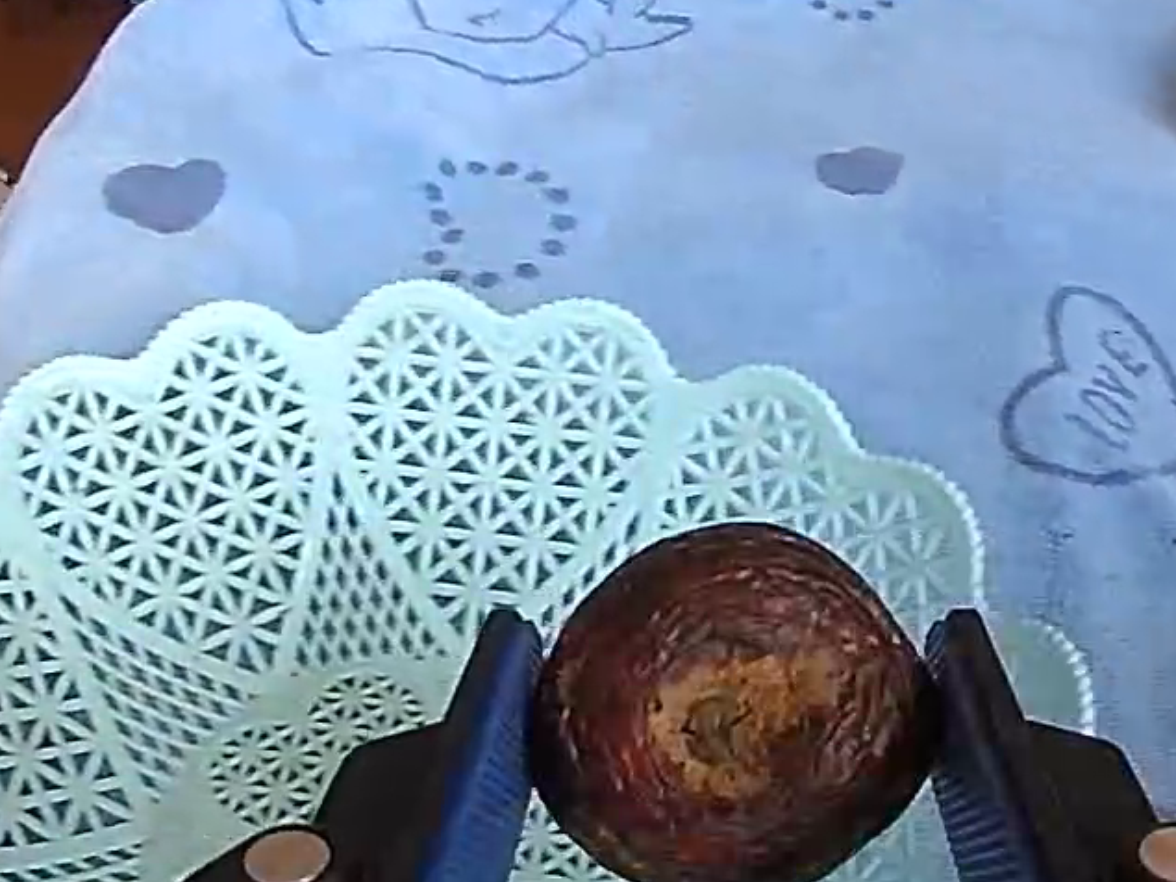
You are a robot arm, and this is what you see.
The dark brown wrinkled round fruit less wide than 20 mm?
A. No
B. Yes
A.
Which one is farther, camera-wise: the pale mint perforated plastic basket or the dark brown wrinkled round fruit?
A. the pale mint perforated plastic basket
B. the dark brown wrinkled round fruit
A.
